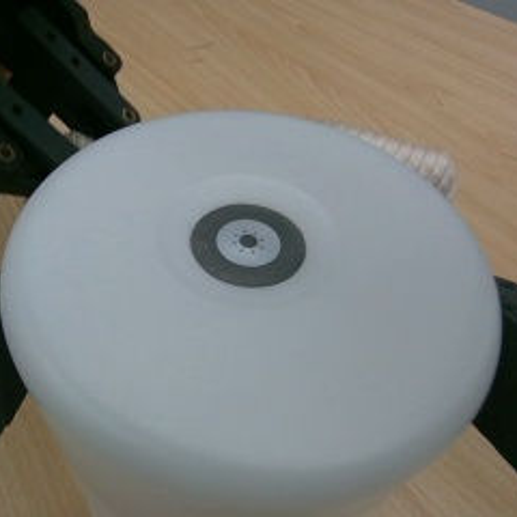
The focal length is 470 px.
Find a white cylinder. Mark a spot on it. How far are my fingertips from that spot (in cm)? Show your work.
Where the fingertips would meet: at (230, 285), depth ≈ 11.2 cm
White cylinder: at (248, 298), depth ≈ 6.7 cm
Forward = object depth - fingertip depth = 6.7 - 11.2 = -4.5 cm
Right of the fingertips ≈ -0.1 cm
Down from the fingertips ≈ -0.1 cm
Straight-line distance = √(forward² + right² + down²) = √((-4.5)² + (-0.1)² + (-0.1)²) = 4.5 cm
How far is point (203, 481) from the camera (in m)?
0.053
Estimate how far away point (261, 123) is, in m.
0.091
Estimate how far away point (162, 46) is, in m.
0.391
